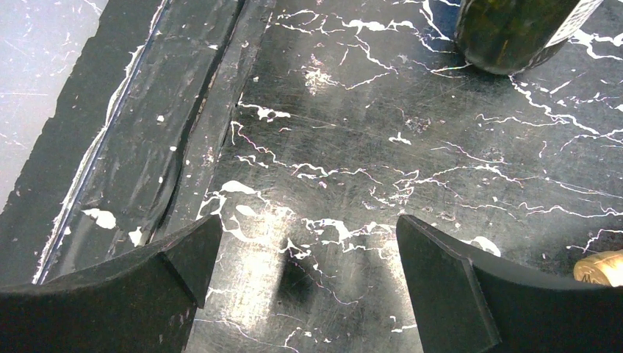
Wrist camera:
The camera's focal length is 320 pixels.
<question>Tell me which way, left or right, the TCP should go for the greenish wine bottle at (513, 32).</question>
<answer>Right</answer>
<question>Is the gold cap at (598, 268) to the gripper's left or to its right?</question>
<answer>Right</answer>
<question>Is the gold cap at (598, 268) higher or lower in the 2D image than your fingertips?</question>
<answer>Lower</answer>
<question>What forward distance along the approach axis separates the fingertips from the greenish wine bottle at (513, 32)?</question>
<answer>112 mm</answer>
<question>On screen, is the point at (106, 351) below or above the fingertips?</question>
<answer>Below</answer>
